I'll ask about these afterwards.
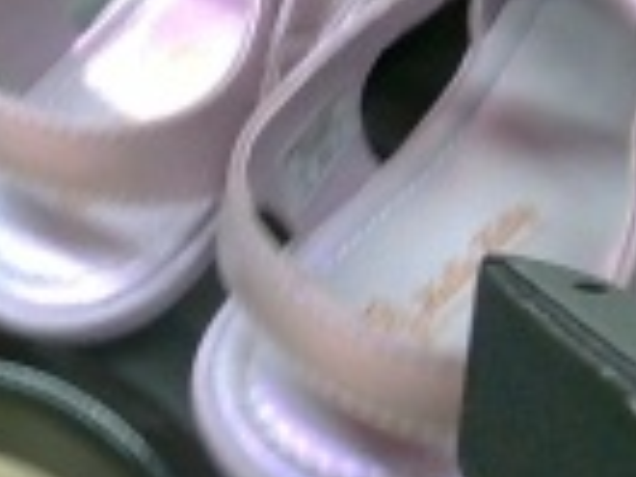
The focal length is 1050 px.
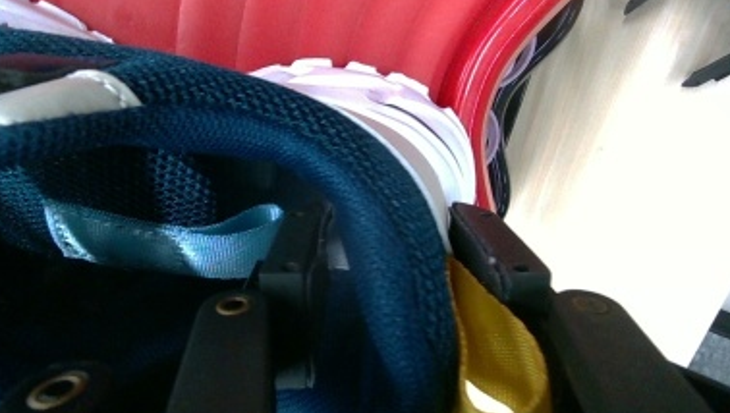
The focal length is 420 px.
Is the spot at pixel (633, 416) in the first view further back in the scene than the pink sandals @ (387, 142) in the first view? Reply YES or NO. NO
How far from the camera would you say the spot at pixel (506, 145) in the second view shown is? 17.5 in, roughly.
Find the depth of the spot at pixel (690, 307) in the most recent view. The depth is 16.7 in.
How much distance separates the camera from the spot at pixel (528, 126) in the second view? Somewhere near 17.2 in.
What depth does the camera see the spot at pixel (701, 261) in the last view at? About 16.3 in from the camera.
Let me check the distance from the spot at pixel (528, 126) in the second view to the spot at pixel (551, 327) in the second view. Roughly 15.9 in in a straight line.
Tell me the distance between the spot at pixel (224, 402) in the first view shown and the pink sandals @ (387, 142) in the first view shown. Roughly 2.6 in in a straight line.
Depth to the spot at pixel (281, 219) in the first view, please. Approximately 7.1 in.
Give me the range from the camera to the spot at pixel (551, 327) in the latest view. Around 2.7 in.
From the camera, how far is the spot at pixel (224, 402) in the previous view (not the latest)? Estimated at 6.3 in.
